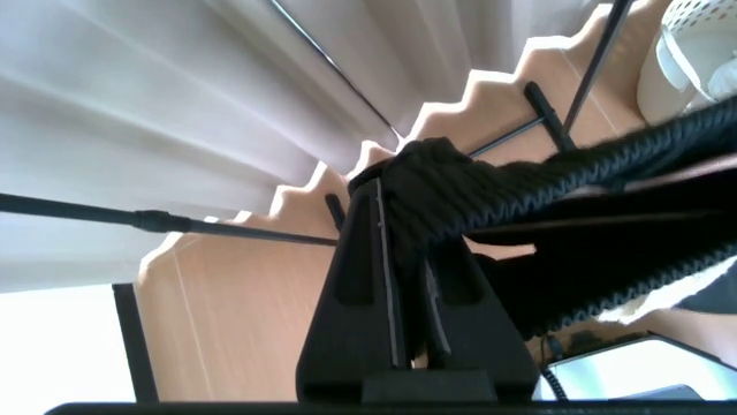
Estimate the true distance between the point at (199, 102) and the point at (204, 58). (Unit: m) 0.134 meters
depth of the point at (123, 271) relative to the point at (631, 77), how much more
(Unit: m) 0.450 meters
Distance to the point at (654, 44) exceeds distance to the point at (204, 58) by how much, in m? 0.143 meters
Which is closer to the camera if you compare the point at (309, 283) and the point at (199, 102)? the point at (199, 102)
